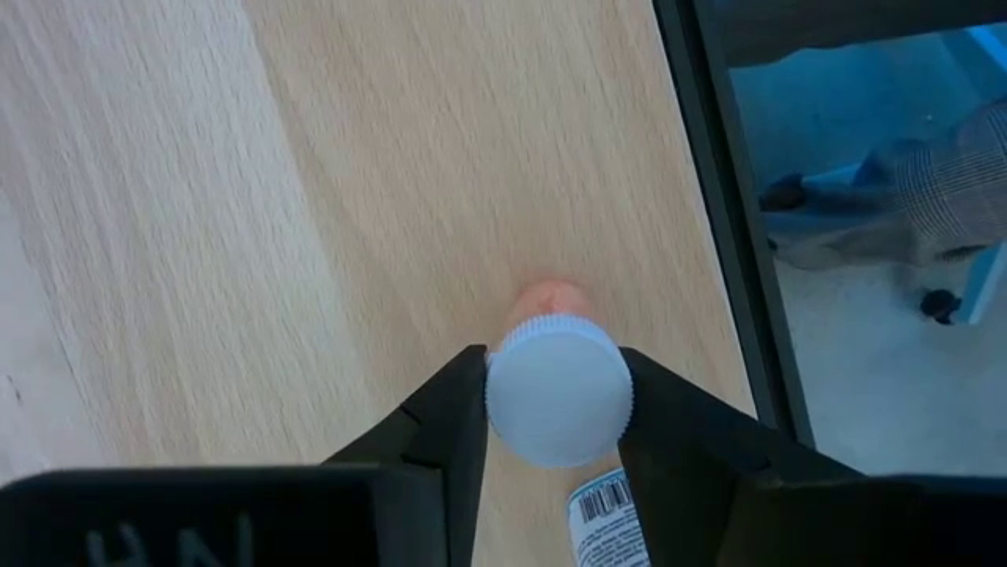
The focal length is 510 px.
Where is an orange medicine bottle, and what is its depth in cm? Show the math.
Location: (557, 394)
Endpoints: (489, 421), (614, 341)
Apparent span = √((614 - 489)² + (421 - 341)²) = 148 px
Real span ≈ 2.7 cm
Depth = focal length × real span / apparent span = 510 × 2.7 / 148 = 9.3 cm
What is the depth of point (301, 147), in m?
0.150
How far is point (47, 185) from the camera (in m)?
0.151
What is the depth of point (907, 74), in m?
0.985
